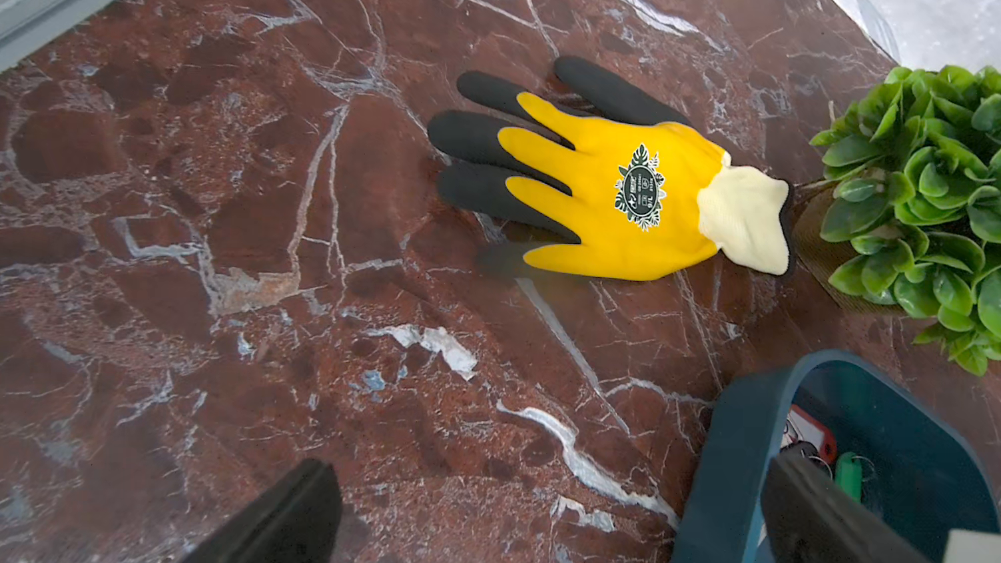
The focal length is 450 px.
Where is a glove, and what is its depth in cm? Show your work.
Position in the image: (625, 183)
Opposite edges: (609, 72), (609, 276)
Apparent span = 276 - 72 = 204 px
True span ≈ 12.4 cm
Distance from the camera = focal length × true span / apparent span = 450 × 12.4 / 204 = 27.4 cm
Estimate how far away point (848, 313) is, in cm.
33.7
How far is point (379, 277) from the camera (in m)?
0.222
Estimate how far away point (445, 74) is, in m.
0.266
